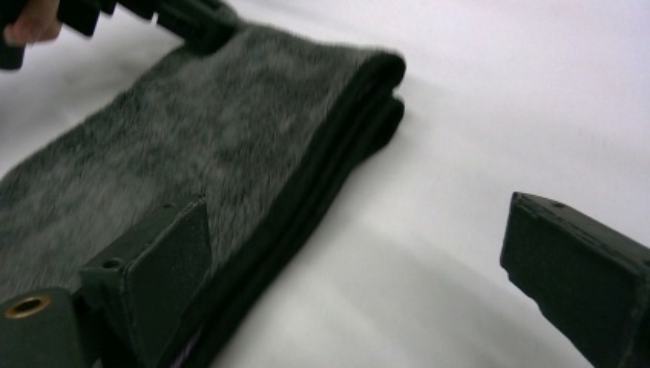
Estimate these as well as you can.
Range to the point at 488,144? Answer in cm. 15.4 centimetres
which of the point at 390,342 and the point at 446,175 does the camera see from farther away the point at 446,175
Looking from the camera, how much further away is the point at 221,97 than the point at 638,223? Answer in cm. 4.8 centimetres
